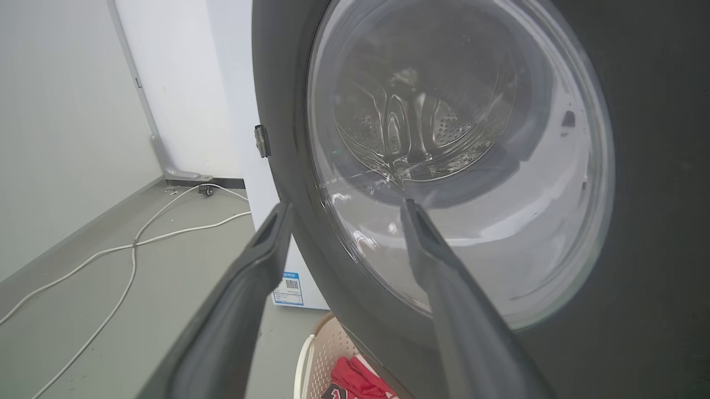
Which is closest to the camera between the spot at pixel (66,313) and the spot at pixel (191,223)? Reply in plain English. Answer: Should be the spot at pixel (66,313).
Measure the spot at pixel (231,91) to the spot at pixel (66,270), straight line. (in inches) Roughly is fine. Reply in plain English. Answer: Around 36 in, point to point.
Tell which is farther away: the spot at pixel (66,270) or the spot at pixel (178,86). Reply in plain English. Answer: I think the spot at pixel (178,86).
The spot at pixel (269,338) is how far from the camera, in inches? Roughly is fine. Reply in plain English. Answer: About 24 in from the camera.
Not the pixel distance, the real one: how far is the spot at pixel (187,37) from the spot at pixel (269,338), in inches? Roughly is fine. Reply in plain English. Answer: Roughly 39 in in a straight line.
